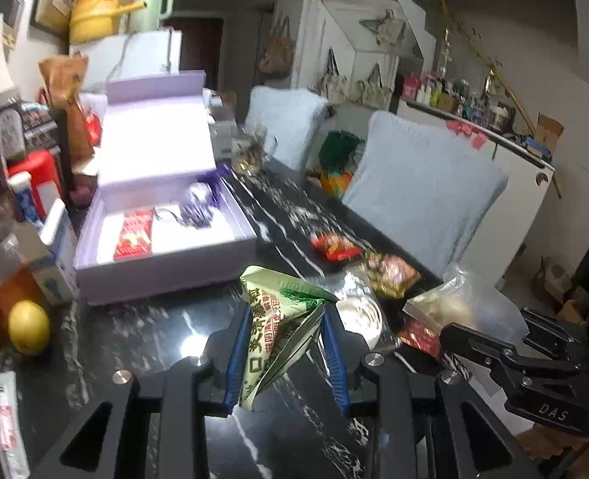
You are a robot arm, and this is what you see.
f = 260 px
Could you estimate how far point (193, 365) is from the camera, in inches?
2.8in.

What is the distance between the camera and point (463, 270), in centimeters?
16.1cm.

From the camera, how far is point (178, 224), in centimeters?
39.1cm.

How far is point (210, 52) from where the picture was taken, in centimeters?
302.7cm.

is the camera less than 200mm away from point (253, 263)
Nope.

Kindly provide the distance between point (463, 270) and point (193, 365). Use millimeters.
181mm.

